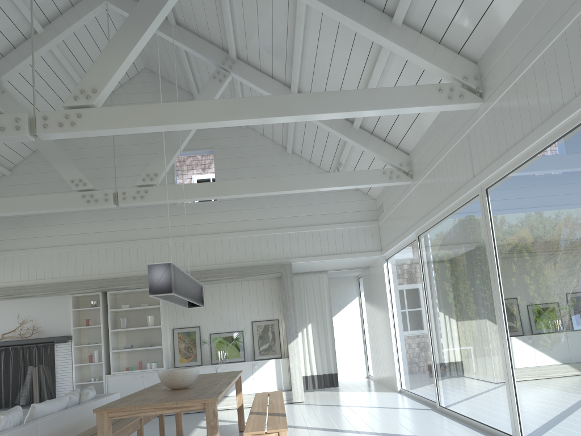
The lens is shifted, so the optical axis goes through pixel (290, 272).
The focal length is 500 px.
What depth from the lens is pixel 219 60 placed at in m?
6.94

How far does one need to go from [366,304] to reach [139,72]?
647cm

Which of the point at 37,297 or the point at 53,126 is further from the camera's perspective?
the point at 37,297

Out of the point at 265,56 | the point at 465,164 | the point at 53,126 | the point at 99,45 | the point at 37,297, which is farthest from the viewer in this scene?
the point at 37,297

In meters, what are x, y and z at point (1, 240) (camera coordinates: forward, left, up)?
(8.82, 5.09, 0.56)

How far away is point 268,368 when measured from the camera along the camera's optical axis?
875 cm

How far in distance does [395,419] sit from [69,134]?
485 centimetres

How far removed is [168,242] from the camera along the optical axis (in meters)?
8.90

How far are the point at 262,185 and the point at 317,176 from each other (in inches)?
29.8

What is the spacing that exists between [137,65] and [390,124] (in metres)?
5.22

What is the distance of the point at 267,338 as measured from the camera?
9.07 metres

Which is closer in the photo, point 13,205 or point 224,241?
point 13,205

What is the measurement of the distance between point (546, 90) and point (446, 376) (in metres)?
3.72

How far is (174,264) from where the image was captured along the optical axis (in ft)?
14.4

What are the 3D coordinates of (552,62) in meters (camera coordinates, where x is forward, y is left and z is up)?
(3.45, -1.80, 1.45)

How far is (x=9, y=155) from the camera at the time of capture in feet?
28.4

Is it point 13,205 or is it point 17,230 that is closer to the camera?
point 13,205

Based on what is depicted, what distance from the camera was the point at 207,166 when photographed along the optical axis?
12667 mm

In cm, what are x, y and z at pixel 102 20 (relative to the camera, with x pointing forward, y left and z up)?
(763, 286, 385)

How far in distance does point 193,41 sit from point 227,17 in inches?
43.5

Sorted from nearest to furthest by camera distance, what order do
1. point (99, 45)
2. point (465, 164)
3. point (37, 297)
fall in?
point (465, 164) < point (99, 45) < point (37, 297)

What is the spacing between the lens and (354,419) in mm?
6537

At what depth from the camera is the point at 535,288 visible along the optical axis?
3.98 meters
